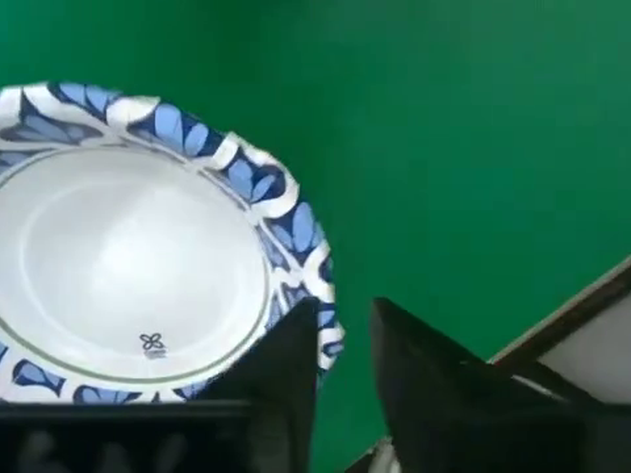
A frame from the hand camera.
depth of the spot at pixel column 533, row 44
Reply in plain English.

Approximately 18.3 cm.

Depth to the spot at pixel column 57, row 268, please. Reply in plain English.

Roughly 20.9 cm from the viewpoint.

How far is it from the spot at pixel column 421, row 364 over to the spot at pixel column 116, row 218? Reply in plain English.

About 17.1 cm, straight-line.

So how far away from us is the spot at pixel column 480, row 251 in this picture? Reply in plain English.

The depth is 23.6 cm.

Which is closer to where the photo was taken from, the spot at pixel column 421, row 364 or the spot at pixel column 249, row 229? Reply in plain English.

Going with the spot at pixel column 421, row 364.

